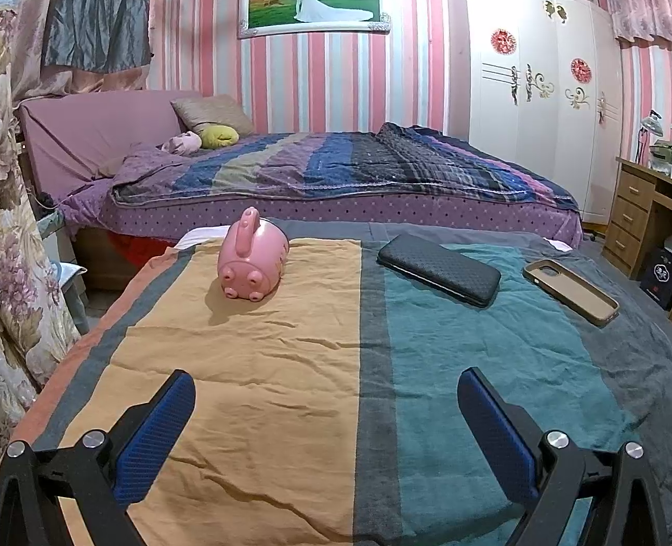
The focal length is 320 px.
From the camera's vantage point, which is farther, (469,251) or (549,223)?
(549,223)

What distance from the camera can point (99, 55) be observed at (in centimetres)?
106.6

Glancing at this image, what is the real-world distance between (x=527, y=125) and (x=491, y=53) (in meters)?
0.585

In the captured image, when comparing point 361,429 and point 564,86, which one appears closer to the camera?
point 361,429

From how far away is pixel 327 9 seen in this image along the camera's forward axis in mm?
2062

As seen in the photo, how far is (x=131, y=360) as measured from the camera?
23.8 centimetres

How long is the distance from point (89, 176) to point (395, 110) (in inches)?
92.13

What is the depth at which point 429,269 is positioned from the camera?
370mm

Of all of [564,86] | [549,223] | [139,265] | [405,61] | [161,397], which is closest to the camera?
[161,397]

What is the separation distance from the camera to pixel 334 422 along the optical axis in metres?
0.206

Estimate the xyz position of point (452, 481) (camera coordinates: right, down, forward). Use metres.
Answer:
(0.074, 0.129, 0.159)

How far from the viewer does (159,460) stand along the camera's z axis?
0.070 metres

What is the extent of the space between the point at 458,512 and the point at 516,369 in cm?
14.9

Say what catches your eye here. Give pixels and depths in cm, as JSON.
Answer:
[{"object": "pink piggy bank", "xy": [252, 260], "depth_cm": 31.6}, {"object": "cloth-covered table", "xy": [241, 420], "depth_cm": 19.9}, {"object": "tan phone case", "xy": [571, 293], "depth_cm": 34.0}, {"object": "black wallet-like case", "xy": [439, 269], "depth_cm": 37.2}]

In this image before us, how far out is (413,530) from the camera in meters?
0.130

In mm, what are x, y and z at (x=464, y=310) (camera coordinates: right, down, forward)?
(140, 40, 328)

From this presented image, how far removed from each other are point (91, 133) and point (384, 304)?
175.8 cm

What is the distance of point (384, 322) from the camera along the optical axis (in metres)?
0.310
